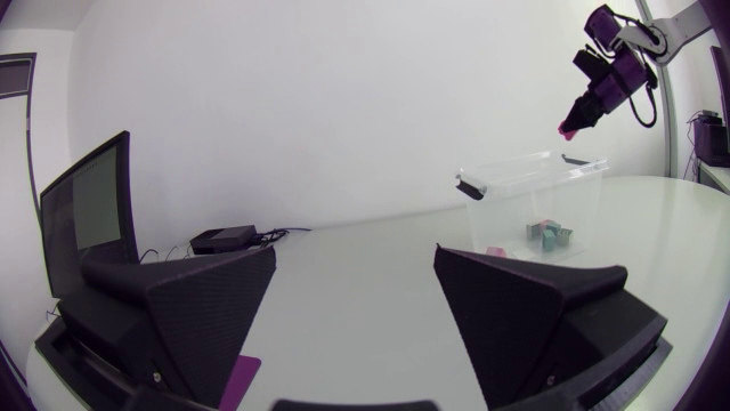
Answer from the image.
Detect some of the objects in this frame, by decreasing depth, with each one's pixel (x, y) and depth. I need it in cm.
1. teal block: [548, 236], 35.6 cm
2. teal block: [564, 235], 35.0 cm
3. clear plastic bin: [510, 202], 32.7 cm
4. purple flat object: [245, 369], 27.9 cm

